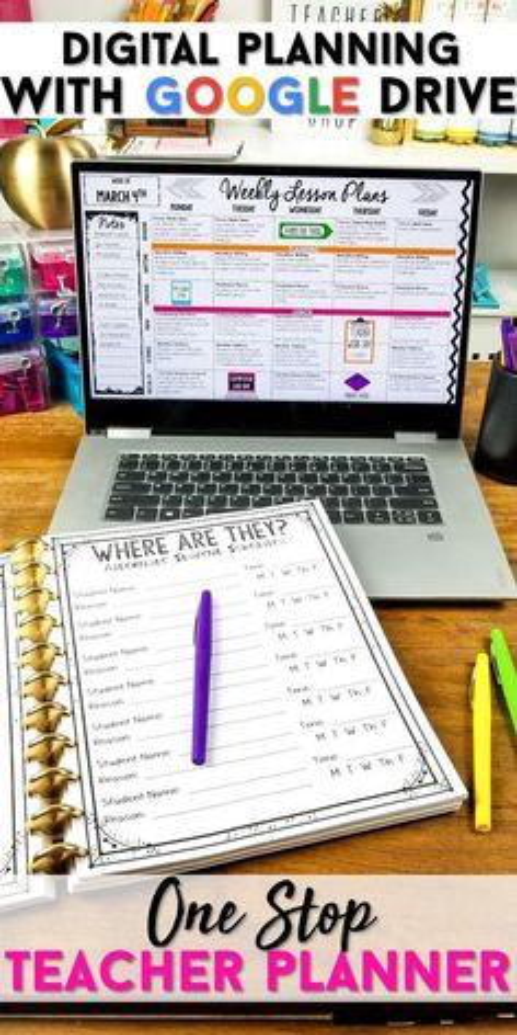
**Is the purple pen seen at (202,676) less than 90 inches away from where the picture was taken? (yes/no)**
yes

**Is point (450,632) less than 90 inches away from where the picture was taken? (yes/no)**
yes

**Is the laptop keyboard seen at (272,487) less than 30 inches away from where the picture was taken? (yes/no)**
no

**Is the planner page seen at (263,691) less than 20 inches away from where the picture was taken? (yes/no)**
no

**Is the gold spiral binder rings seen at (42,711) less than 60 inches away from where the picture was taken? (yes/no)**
yes

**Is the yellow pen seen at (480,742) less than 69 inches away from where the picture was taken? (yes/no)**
yes

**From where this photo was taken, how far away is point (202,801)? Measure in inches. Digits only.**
35.9

